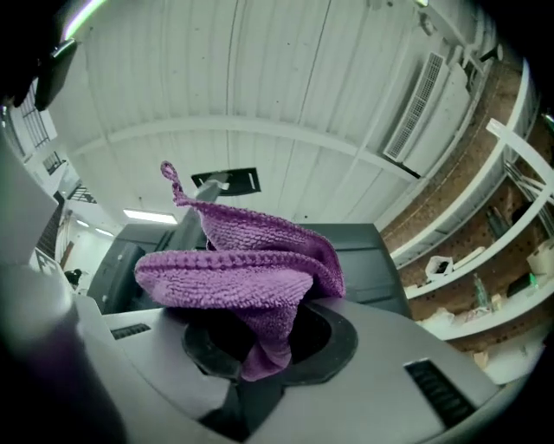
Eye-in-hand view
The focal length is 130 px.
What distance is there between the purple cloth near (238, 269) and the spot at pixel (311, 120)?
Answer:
152.8 cm.
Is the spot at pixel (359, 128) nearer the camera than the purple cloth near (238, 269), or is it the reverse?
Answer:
The purple cloth near (238, 269).
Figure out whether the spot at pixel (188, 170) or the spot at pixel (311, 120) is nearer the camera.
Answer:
The spot at pixel (311, 120).
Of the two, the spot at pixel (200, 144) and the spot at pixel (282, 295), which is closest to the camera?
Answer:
The spot at pixel (282, 295).
